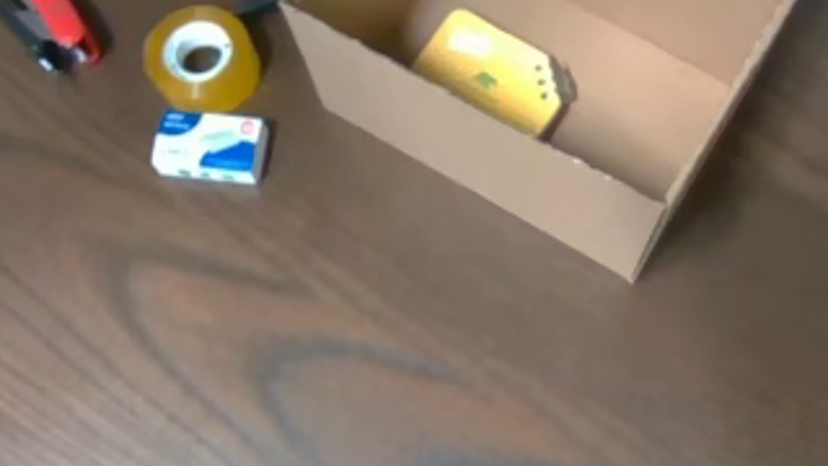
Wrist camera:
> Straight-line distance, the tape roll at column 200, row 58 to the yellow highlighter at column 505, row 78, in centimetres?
16 cm.
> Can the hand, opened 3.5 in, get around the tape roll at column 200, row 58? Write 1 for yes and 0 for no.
1
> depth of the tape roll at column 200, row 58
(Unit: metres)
0.45 m.
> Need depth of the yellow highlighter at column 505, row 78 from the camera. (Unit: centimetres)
44 cm.
